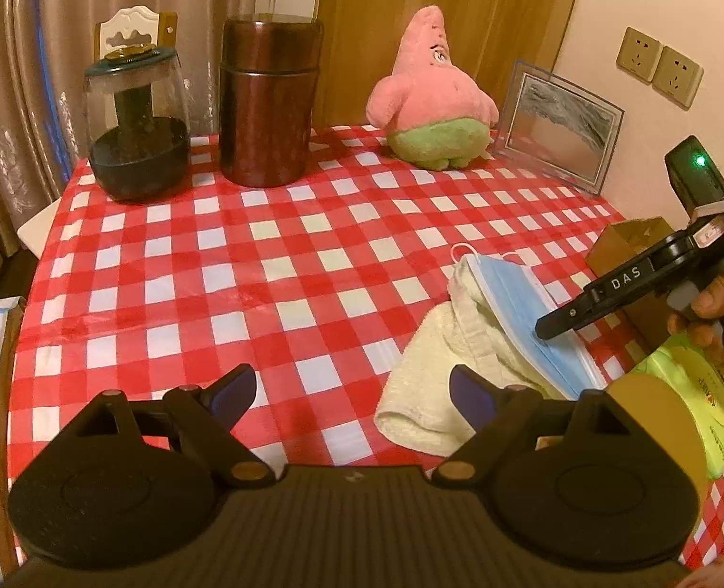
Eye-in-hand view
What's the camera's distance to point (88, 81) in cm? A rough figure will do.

22

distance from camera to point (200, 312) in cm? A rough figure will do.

26

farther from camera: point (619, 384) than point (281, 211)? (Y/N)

N

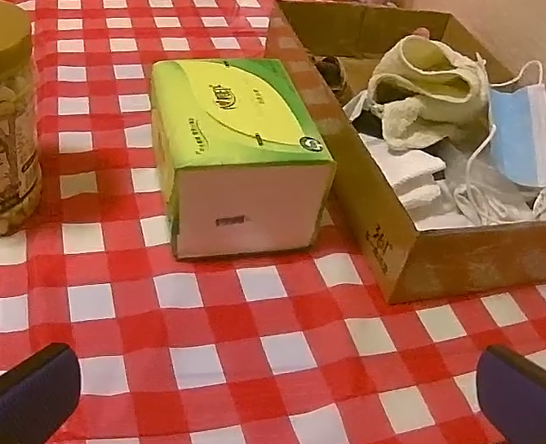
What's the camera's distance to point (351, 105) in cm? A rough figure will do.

47

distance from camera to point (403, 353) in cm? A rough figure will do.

36

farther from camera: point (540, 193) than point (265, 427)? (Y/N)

Y

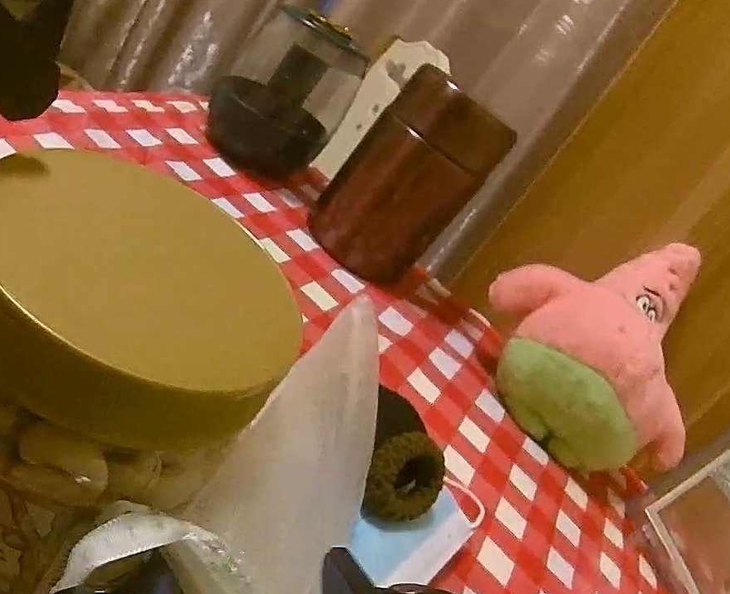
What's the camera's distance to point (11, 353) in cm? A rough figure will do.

10

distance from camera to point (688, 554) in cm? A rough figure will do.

47

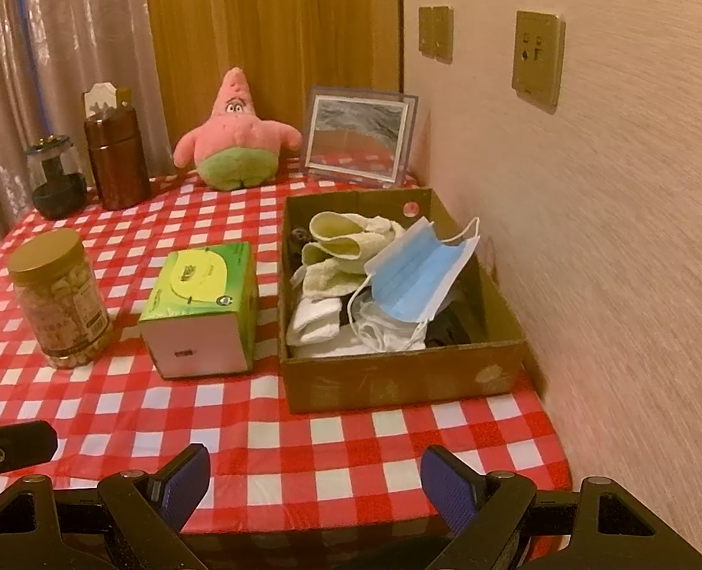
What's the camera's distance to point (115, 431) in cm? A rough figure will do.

36

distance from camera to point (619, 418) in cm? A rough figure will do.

27

